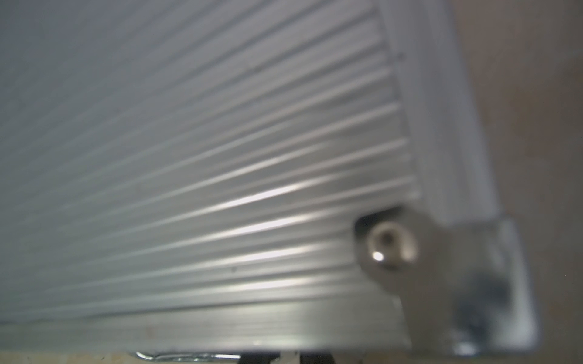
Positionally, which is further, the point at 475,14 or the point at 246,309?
the point at 246,309

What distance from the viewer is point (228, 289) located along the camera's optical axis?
0.11 metres

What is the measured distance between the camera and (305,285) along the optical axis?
99 mm

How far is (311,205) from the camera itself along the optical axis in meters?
0.10

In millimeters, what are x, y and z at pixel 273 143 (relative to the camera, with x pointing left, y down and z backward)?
(8, -21, -103)

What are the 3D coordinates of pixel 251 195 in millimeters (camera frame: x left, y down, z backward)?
(20, 4, -108)

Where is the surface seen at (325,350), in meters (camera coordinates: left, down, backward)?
(-0.012, 0.049, -0.066)

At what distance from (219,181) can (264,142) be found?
0.03m

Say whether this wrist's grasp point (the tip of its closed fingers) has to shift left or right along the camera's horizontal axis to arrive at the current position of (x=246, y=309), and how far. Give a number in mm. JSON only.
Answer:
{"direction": "left", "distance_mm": 23}

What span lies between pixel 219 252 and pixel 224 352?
54 millimetres

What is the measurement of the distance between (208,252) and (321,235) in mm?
65

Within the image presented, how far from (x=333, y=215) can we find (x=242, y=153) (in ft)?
0.18

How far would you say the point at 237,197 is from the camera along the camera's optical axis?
0.11 metres

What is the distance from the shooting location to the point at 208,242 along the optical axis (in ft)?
0.38

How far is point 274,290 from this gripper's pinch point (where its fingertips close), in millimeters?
12

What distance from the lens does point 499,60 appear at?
0.241 feet

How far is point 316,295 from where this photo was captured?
0.320ft

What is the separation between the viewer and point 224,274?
4.42 inches

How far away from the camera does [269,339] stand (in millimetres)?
104

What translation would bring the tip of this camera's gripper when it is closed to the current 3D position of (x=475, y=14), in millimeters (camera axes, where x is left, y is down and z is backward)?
(-68, -110, 20)

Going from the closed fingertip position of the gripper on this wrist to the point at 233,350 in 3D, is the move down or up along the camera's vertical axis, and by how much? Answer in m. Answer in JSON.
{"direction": "down", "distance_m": 0.030}
